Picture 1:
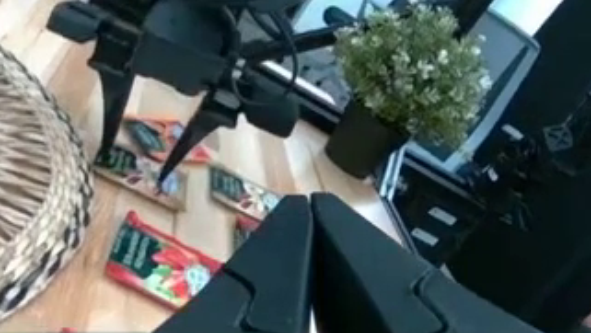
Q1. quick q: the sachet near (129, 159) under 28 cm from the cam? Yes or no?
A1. no

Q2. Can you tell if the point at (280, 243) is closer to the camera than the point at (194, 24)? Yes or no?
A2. yes

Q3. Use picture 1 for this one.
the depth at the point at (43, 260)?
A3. about 31.8 cm

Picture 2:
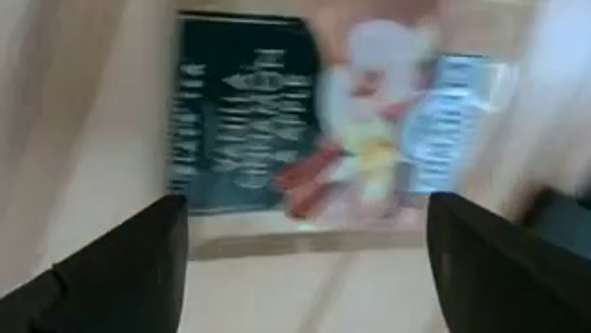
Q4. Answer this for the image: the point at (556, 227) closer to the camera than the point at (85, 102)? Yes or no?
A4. no

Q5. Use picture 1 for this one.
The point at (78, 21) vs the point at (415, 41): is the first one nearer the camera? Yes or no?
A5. yes

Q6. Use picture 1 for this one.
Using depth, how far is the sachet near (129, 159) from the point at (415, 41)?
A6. about 37.7 cm

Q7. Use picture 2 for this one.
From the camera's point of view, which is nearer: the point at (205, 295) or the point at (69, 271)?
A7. the point at (69, 271)

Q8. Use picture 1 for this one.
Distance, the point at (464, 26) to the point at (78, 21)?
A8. about 55.5 cm

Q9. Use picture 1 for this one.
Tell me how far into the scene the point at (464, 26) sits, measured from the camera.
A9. about 80.2 cm

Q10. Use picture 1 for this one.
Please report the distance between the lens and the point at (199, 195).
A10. about 48.5 cm

